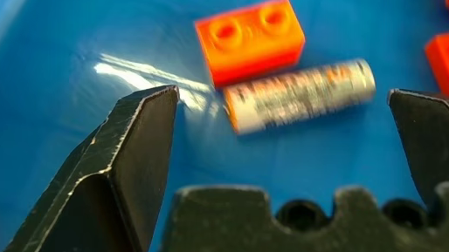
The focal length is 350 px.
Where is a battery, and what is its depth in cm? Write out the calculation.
Location: (275, 101)
Edge pixels: (227, 111), (374, 79)
Apparent span = sqrt((374 - 227)**2 + (111 - 79)**2) = 150 px
Physical span ~ 4.7 cm
Distance from the camera = focal length * physical span / apparent span = 350 * 4.7 / 150 = 11.0 cm
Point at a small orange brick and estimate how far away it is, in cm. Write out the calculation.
Location: (250, 42)
Edge pixels: (204, 55), (300, 27)
Apparent span = sqrt((300 - 204)**2 + (55 - 27)**2) = 100 px
Physical span ~ 3.0 cm
Distance from the camera = focal length * physical span / apparent span = 350 * 3.0 / 100 = 10.5 cm
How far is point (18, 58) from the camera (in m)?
0.117
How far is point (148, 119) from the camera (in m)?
0.077
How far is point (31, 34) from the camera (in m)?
0.120
